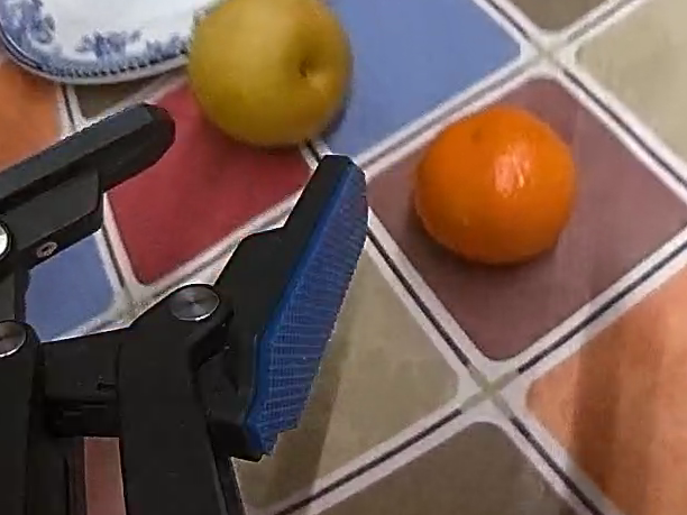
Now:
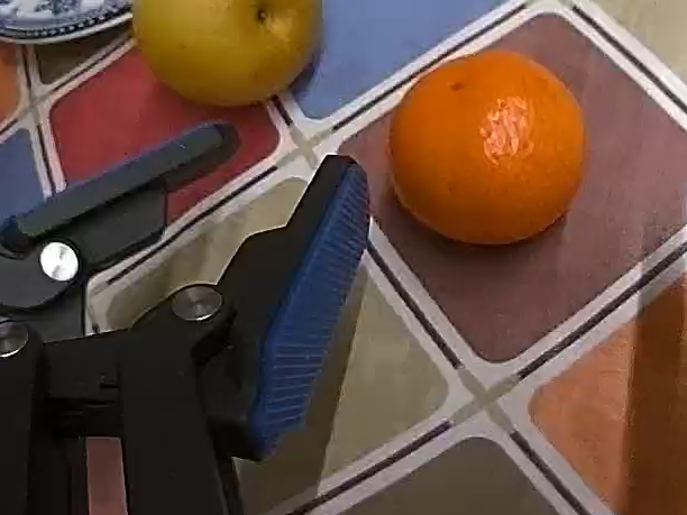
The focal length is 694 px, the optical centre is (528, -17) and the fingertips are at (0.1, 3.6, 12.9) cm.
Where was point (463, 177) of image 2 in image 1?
[477, 207]
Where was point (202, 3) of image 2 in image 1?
[255, 61]
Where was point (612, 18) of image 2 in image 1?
[597, 81]
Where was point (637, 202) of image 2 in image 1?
[616, 232]
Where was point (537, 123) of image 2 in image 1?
[537, 165]
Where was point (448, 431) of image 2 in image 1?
[458, 417]
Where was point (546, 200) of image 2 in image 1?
[543, 228]
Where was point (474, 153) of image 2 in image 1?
[487, 187]
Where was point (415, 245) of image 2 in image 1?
[433, 263]
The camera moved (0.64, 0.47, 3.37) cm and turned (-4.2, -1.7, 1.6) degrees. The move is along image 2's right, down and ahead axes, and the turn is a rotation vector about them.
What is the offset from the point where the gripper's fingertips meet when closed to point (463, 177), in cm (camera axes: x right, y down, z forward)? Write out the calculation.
Match in image 1: (477, 207)
Lens distortion: small
With the camera's turn undone = (477, 207) rotated by (4.2, 1.7, -1.6) degrees = (504, 153)
Shift in x = 504 - 463 = 41 px
Pixels from centre = 504 - 528 = -24 px
Depth = (focal length * move right - pixels from centre * move ahead) / shift = (694 * 0.64 - (-24) * 3.37) / 41 = (444.16 - (-80.88)) / 41 = 525.04 / 41 = 12.8 cm
Right of the camera ≈ -1.3 cm
Down from the camera ≈ 3.7 cm
From the fingertips = (right, down, depth) - fingertips = (-1.3, 3.7, 12.8) - (0.1, 3.6, 12.9) = (-1.4, 0.1, -0.1) cm
Between the fingers? yes
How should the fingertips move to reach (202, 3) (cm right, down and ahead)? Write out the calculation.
Match in image 1: (255, 61)
Lens distortion: too large to triangulate
Estimated depth ≈ 14.5 cm
Right of the camera ≈ -7.4 cm
Down from the camera ≈ 0.5 cm
From the fingertips = (right, down, depth) - fingertips = (-7.4, 0.5, 14.5) - (0.1, 3.6, 12.9) = (-7.5, -3.1, 1.6) cm
Between the fingers? no
